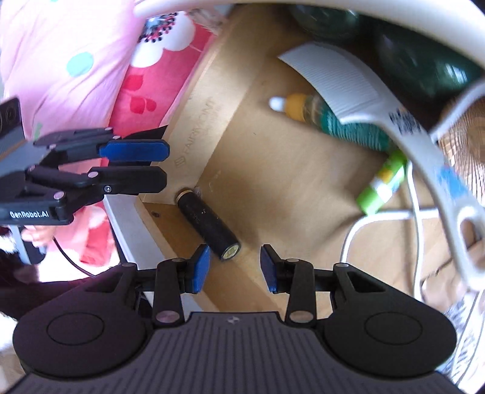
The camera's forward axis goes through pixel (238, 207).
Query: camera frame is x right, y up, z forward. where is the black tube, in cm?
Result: (-1.6, -3.0, 19.0)
